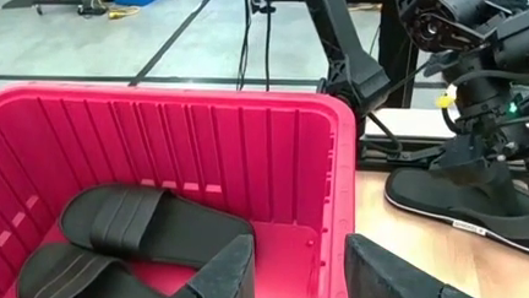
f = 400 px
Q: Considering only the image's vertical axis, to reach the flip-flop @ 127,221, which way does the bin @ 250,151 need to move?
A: down
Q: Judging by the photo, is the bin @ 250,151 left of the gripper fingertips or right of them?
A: left
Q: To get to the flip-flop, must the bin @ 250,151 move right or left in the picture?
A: left
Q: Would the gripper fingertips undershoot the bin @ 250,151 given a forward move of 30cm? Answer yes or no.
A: Yes.
